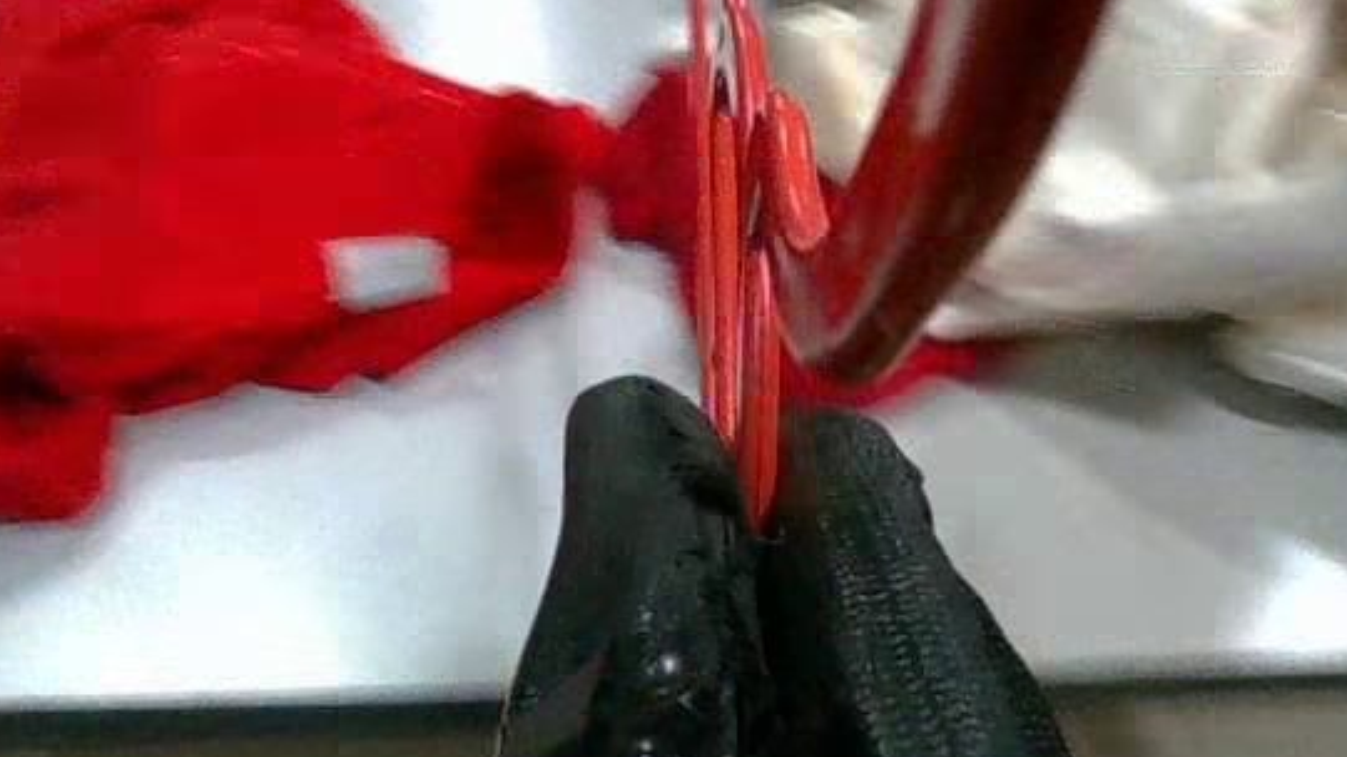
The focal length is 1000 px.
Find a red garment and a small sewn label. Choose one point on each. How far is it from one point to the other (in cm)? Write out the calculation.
Red garment: pixel (195, 118), depth ≈ 32.4 cm
Small sewn label: pixel (384, 270), depth ≈ 27.1 cm
Difference across the image ≈ 9.3 cm
Depth difference = 32.4 - 27.1 = 5.3 cm
Total distance = √(difference across the image² + depth difference²) = √(9.3² + 5.3²) = 10.7 cm
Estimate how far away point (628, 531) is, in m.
0.07
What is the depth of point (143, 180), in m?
0.30
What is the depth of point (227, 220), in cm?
28.6
